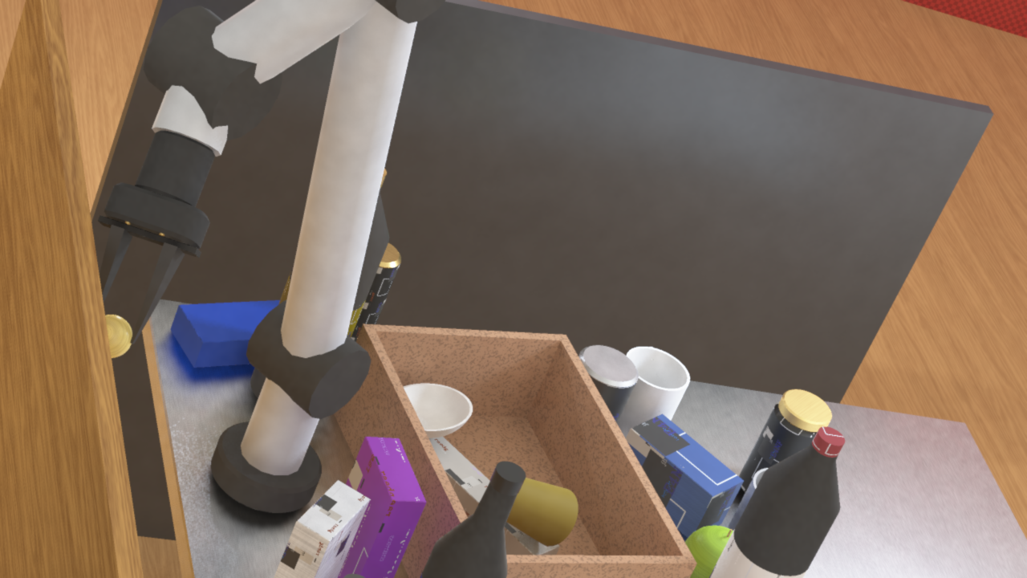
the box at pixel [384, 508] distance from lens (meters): 2.58
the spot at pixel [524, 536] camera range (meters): 2.83
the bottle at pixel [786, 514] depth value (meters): 2.70
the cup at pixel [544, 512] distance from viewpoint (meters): 2.78
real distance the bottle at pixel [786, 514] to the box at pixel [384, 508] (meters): 0.42
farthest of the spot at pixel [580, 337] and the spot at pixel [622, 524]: spot at pixel [580, 337]
